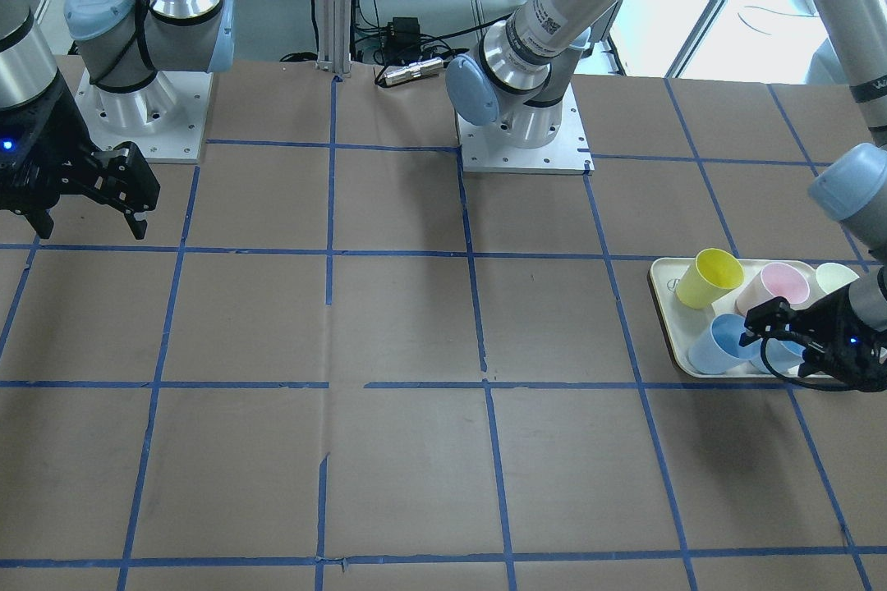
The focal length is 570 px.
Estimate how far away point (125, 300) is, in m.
0.91
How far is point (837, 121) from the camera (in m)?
1.18
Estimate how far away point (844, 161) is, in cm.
59.1
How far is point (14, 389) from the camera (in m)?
0.83
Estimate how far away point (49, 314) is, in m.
0.89
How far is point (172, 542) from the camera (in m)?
0.73
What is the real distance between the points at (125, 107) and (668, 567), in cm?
111.4
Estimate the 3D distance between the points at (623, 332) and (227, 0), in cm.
83.3
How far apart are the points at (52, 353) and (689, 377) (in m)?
0.97
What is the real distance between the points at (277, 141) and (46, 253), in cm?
44.6
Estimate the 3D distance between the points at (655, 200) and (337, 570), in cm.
84.2
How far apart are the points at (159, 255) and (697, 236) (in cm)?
94.2
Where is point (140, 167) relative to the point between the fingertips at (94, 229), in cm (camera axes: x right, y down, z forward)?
7.2, -4.6, -6.4
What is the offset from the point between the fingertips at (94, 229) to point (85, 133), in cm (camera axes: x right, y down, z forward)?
3.9, -6.7, -9.5
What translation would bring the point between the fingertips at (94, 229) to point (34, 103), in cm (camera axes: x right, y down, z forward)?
3.1, -7.2, -15.2
